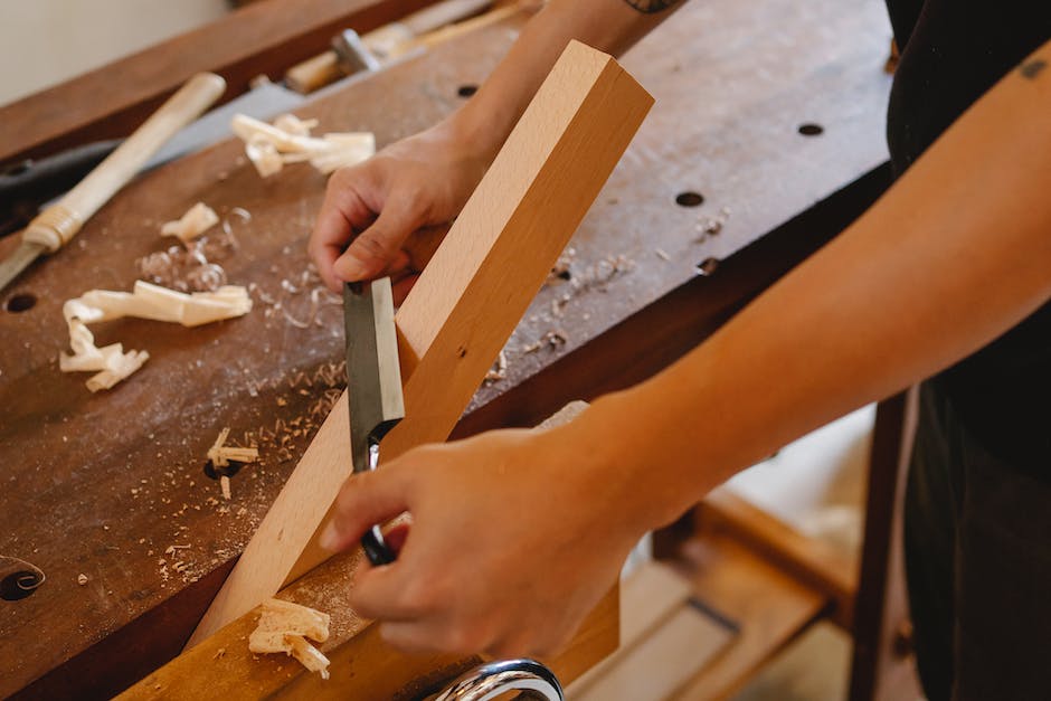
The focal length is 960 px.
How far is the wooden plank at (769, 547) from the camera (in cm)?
172.3
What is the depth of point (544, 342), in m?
0.812
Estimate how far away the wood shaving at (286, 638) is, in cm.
59.6
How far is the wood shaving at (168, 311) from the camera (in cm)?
89.0
